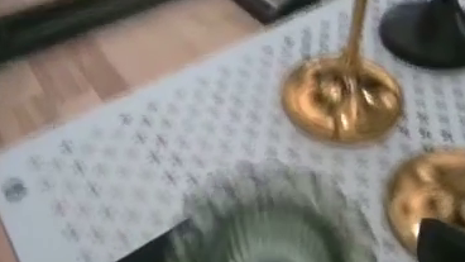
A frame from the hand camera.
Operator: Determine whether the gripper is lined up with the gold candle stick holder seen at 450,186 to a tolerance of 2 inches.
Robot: No
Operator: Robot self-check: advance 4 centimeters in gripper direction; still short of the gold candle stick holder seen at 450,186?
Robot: Yes
